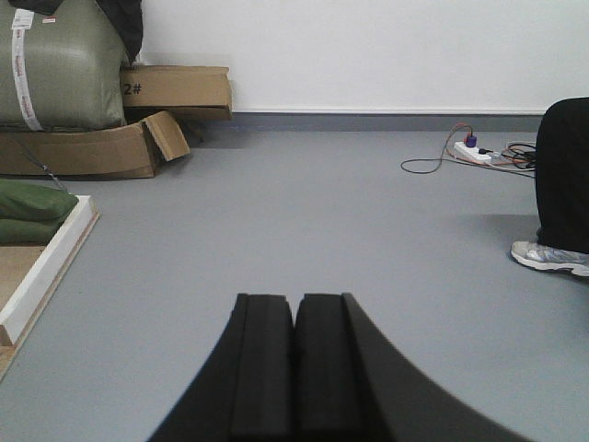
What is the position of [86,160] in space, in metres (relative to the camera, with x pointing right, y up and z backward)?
(-0.896, 0.191, -1.978)

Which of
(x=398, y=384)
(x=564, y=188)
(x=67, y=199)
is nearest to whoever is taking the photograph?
(x=398, y=384)

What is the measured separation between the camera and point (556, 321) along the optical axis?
1.375 meters

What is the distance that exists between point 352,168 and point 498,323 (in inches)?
41.30

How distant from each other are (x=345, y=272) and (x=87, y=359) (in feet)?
2.674

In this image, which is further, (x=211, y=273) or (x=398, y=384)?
(x=211, y=273)

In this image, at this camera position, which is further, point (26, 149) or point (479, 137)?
point (479, 137)

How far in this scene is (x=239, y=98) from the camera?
2.503 meters

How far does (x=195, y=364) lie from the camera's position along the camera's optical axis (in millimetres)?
1214

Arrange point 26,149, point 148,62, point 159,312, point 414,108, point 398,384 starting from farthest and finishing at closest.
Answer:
1. point 414,108
2. point 148,62
3. point 26,149
4. point 159,312
5. point 398,384

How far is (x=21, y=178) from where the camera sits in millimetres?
2068

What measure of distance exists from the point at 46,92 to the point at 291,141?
3.852 feet

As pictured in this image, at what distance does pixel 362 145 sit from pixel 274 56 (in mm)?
651

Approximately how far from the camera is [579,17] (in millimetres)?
2272

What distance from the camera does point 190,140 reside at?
2.452 meters

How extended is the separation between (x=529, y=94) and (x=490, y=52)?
35.7 centimetres

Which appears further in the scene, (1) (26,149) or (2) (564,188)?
(1) (26,149)

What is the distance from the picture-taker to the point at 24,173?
6.713 ft

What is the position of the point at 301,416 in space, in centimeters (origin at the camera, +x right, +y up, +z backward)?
(0.1, -4.2, -9.2)

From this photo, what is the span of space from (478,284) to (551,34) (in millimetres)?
1553

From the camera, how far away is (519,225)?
1.818m

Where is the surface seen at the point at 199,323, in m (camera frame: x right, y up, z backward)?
(-0.277, -0.348, -1.338)

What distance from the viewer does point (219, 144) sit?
7.985 feet
